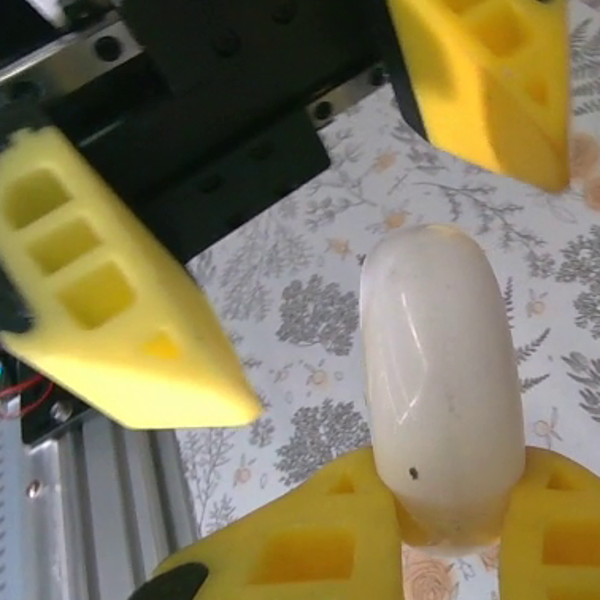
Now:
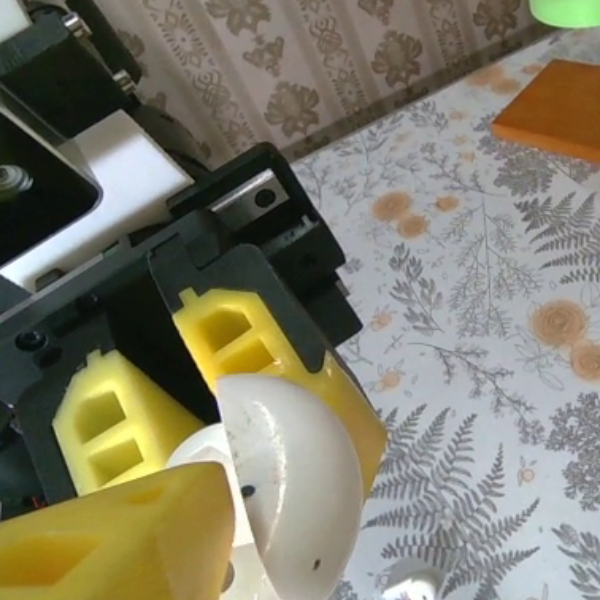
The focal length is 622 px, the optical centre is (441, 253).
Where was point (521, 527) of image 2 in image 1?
[530, 357]
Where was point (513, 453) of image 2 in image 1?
[522, 286]
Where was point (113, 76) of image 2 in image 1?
moved
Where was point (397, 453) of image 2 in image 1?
hidden
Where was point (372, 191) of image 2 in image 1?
hidden
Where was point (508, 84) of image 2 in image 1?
out of view
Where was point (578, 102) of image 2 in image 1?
out of view
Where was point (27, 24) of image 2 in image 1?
out of view
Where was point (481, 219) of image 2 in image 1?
hidden
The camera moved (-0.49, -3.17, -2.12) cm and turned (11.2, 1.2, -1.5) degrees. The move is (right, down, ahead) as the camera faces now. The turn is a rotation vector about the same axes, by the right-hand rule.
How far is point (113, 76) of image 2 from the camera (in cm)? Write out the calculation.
In image 1: it moved, so can't triangulate
Depth by eye ≈ 13.4 cm
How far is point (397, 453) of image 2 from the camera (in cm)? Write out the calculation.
In image 1: hidden, so can't triangulate
Depth by eye ≈ 41.7 cm
